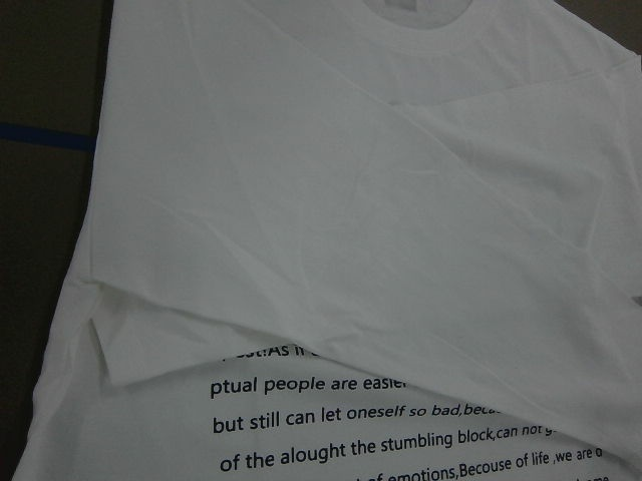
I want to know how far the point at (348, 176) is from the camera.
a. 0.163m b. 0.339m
b
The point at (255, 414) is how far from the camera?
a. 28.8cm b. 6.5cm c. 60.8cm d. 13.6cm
a
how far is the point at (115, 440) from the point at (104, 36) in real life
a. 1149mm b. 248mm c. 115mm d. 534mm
b
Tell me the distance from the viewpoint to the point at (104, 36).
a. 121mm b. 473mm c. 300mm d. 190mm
c
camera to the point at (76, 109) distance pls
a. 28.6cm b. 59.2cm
a
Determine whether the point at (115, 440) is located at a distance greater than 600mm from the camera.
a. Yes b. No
b
